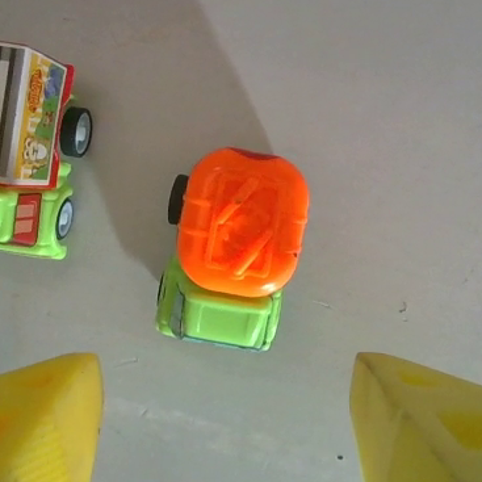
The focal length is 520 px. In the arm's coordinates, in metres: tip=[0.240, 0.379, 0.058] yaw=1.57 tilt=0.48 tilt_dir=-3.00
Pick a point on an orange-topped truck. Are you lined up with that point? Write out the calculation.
Orange-topped truck: pixel (234, 235)
Spot straight below the gripper: (233, 355)
Gap right in the picture: about 0.000 m
Gap up in the picture: about 0.026 m
Picture right, in the arm's axes = (cos(yaw), sin(yaw)) = (cos(1.57), sin(1.57)) = (0.001, 1.000)
Picture up, in the arm's axes = (-sin(yaw), cos(yaw)) = (-1.000, 0.001)
Move = gap right * picture right + gap up * picture up = 0.000 * (0.001, 1.000) + 0.026 * (-1.000, 0.001) = (-0.026, 0.000) m
Target = tip + move = (0.240, 0.379) + (-0.026, 0.000) = (0.214, 0.379) m
Length of the move = sqrt((-0.026)^2 + 0.000^2) = 0.026 m
Lined up (within 0.02 m)? 0.026 >= 0.02, so no
